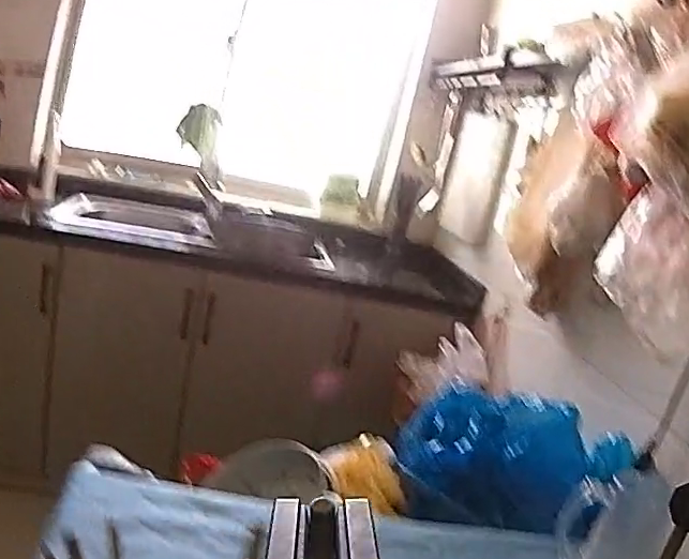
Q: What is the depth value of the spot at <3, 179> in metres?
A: 1.91
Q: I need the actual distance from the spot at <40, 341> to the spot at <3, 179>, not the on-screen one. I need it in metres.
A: 0.68
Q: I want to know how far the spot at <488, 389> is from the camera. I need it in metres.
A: 1.55
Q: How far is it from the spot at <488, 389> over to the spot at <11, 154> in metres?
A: 1.62
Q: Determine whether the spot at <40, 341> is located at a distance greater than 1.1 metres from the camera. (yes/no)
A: Yes.
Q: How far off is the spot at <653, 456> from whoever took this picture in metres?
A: 0.91
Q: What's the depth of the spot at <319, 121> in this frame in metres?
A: 2.17
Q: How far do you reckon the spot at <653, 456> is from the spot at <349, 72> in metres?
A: 1.62
